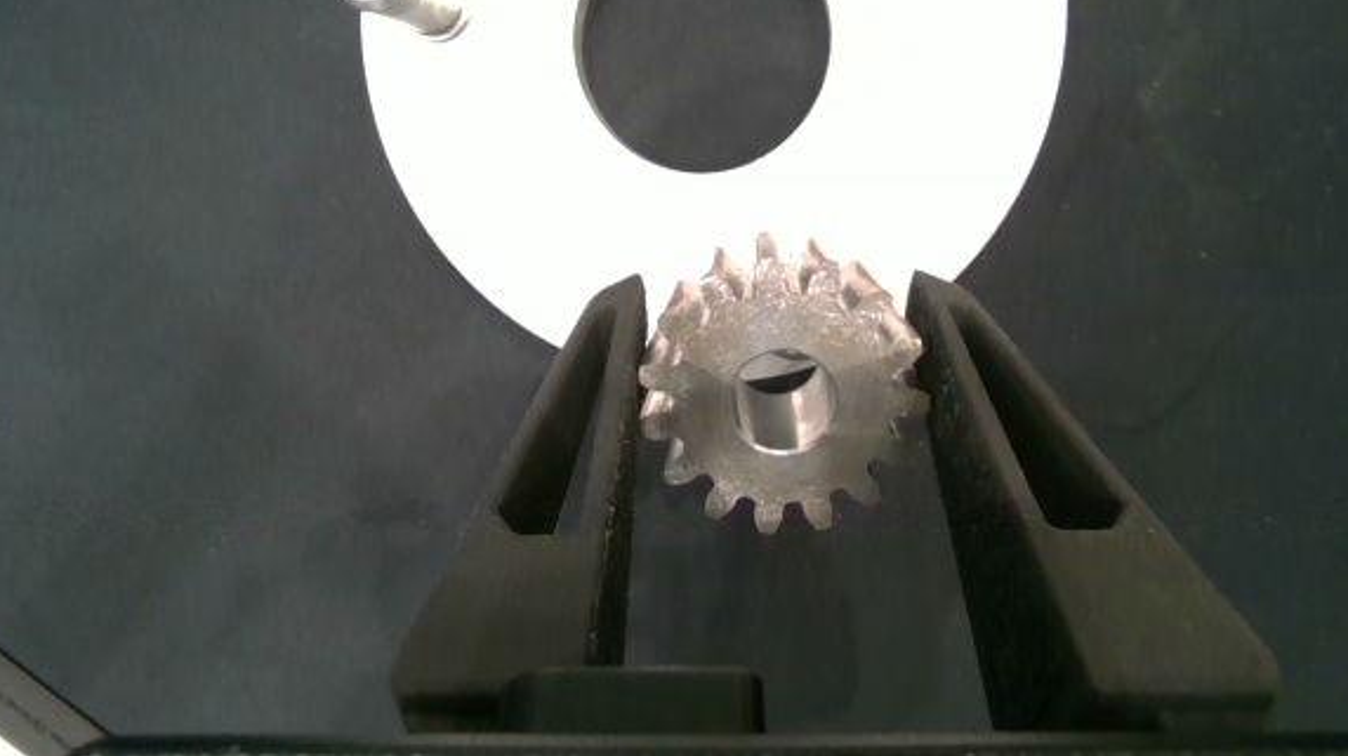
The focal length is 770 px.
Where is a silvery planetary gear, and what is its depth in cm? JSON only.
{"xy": [781, 410], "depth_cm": 11.3}
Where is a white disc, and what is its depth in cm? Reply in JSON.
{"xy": [929, 102], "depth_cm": 14.5}
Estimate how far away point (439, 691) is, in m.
0.06
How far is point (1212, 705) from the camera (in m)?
0.06
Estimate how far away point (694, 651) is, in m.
0.18
